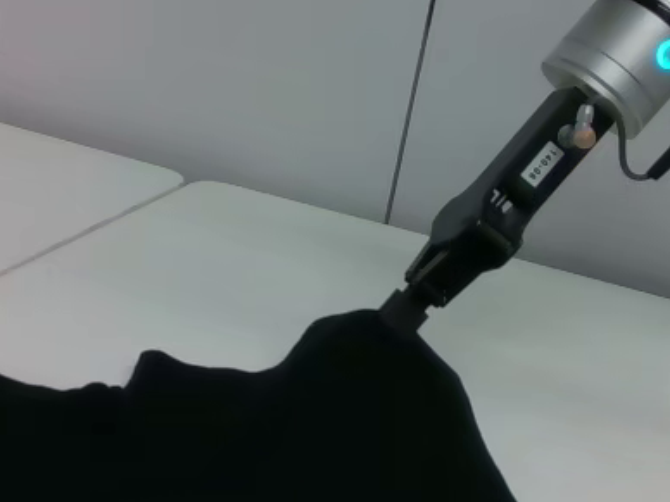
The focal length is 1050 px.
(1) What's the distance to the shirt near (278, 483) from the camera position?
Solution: The shirt near (278, 483) sits about 17.0 inches away.
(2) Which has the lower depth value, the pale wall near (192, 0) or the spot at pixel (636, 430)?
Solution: Closer: the spot at pixel (636, 430)
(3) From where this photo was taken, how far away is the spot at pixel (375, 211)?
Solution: The depth is 33.0 inches.
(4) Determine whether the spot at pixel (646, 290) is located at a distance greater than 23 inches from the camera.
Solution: Yes
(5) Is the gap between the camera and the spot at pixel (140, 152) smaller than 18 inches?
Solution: No
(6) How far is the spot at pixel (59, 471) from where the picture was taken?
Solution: About 16.3 inches.
